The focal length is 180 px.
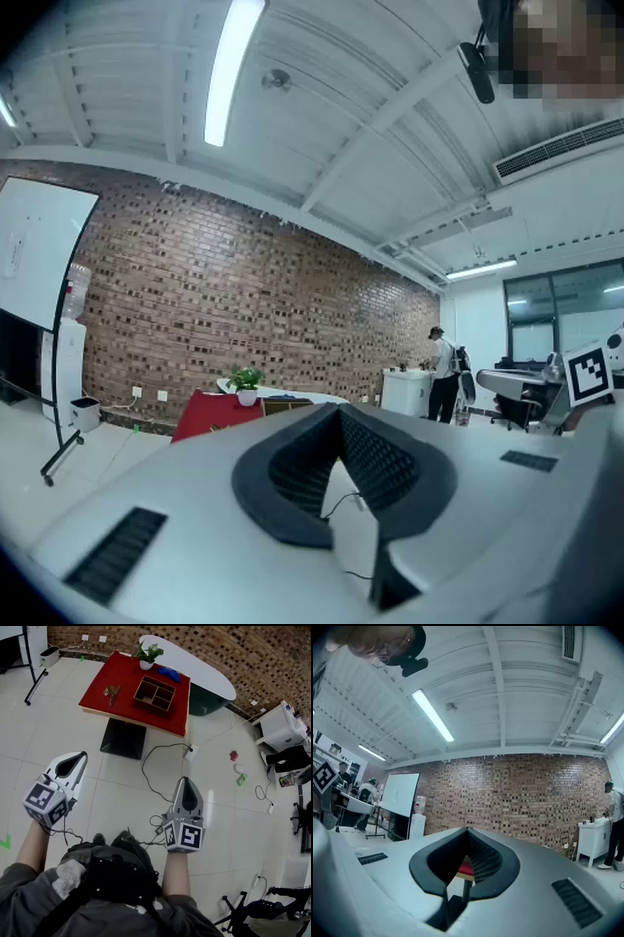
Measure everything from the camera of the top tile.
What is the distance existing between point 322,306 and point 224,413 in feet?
6.270

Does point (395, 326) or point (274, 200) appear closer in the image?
point (274, 200)

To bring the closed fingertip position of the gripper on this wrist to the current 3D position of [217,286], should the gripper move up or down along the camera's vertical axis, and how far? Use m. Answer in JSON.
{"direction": "up", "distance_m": 0.333}

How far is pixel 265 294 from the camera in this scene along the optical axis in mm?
2168

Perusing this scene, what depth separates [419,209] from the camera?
2.264m

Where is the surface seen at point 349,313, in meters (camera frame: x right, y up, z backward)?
(0.572, -0.010, -2.716)

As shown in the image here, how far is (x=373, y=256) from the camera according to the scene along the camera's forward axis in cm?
309.0

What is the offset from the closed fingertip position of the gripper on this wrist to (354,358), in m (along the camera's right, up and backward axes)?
(0.594, -0.655, -2.549)

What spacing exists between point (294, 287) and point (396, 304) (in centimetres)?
205.4

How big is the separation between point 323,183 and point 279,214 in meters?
0.721

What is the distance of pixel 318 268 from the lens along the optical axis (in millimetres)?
2550

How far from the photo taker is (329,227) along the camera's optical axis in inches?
107.07

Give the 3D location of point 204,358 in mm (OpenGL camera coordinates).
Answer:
(-1124, -488, -1817)

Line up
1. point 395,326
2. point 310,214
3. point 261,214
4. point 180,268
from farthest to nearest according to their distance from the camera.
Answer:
point 395,326 > point 310,214 > point 261,214 > point 180,268

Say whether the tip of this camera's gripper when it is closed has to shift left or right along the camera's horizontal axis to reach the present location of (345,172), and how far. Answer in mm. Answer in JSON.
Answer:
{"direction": "right", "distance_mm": 355}

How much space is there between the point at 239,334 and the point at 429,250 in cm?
378.7

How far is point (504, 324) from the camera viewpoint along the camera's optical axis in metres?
2.758

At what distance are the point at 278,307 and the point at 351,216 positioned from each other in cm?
195.0

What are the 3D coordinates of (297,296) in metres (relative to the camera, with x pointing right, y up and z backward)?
(-0.180, 0.194, -2.353)

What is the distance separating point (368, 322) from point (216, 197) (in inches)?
110.34

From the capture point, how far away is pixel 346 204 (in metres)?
2.578

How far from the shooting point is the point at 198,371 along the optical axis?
177.0 cm

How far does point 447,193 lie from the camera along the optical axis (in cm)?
180.7

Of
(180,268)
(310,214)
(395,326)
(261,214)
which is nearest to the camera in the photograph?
(180,268)

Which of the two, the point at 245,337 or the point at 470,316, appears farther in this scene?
the point at 470,316

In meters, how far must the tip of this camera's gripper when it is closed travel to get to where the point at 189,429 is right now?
0.723
